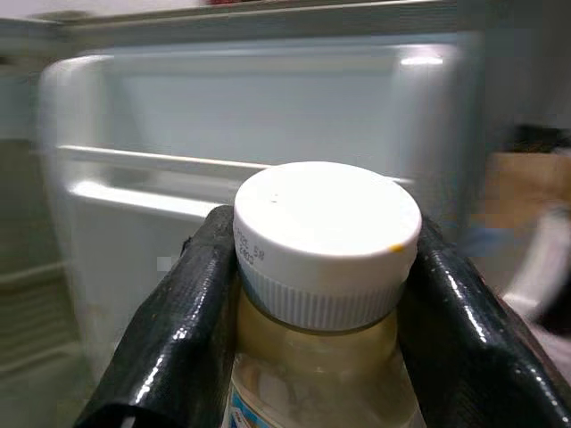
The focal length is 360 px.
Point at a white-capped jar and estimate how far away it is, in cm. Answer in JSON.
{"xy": [326, 231], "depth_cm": 6.2}
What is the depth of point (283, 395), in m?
0.074
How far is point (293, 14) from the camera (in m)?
0.279
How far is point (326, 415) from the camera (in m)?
0.073
